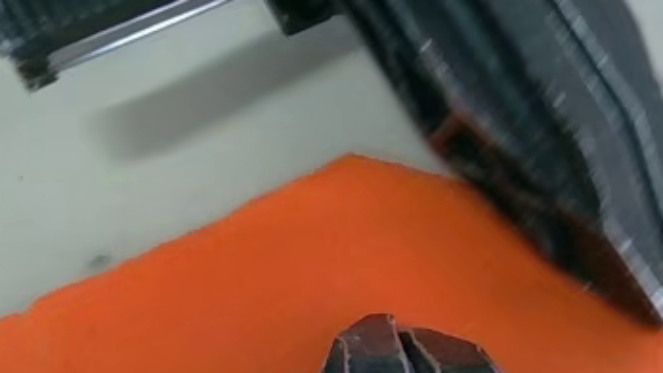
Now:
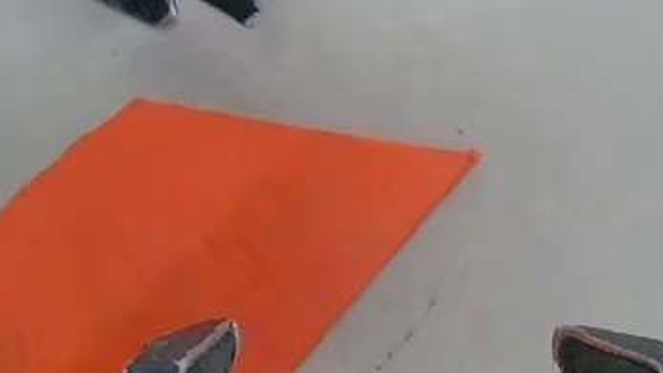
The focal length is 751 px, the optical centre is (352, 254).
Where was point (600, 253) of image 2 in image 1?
out of view
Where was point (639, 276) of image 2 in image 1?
out of view
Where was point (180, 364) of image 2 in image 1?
on the gripper
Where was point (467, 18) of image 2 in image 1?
out of view
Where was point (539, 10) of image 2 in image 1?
out of view
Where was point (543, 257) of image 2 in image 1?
out of view
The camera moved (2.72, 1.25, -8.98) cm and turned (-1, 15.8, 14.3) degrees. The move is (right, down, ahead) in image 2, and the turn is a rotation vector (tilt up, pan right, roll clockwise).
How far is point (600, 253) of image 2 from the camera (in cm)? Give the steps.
Match in image 1: out of view, so can't triangulate
Depth ~ 19.9 cm
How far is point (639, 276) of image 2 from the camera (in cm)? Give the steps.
Match in image 1: out of view, so can't triangulate
Depth ~ 19.7 cm
